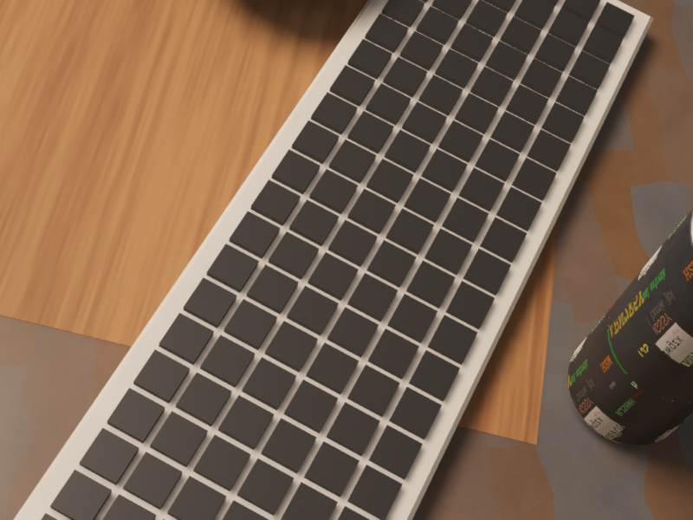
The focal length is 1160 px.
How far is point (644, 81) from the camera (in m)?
0.598
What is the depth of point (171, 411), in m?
0.450
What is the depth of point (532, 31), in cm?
57.8
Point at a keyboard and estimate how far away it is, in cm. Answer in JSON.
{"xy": [355, 273], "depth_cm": 49.4}
